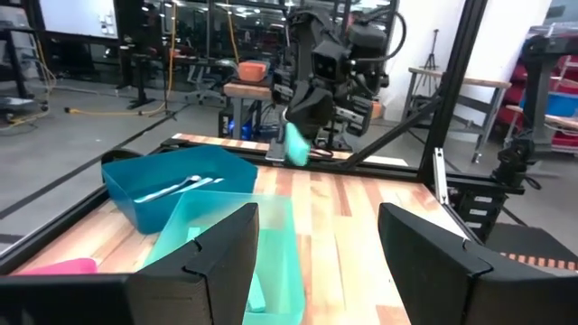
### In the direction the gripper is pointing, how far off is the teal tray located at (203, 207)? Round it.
Roughly 14in.

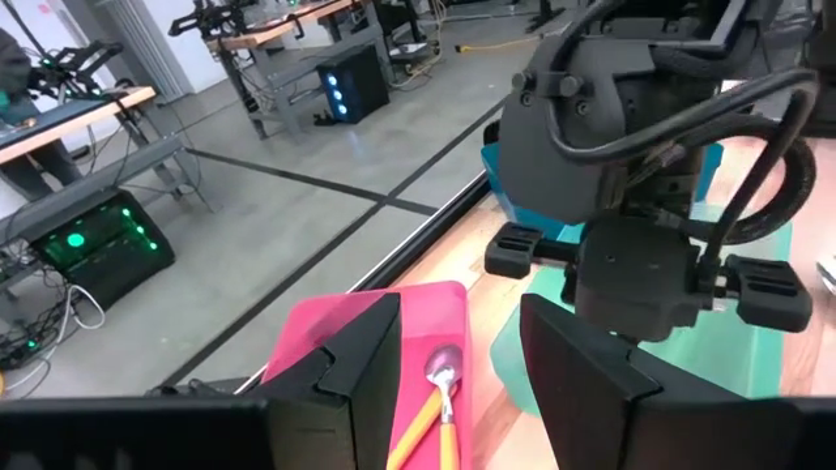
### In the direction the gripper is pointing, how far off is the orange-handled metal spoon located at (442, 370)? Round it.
Roughly 9in.

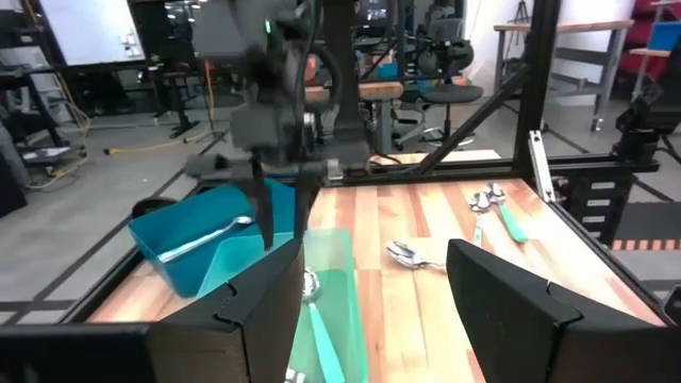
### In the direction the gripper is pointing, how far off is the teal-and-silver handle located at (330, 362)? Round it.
Roughly 8in.

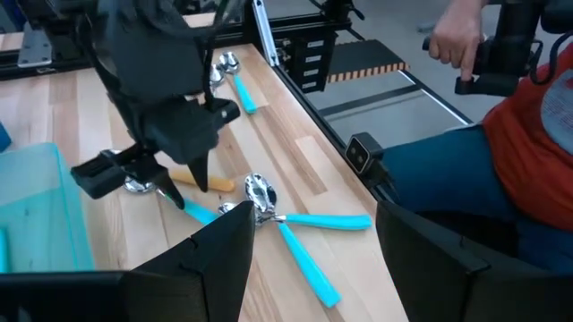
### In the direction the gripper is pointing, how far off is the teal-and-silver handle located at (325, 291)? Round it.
Roughly 6in.

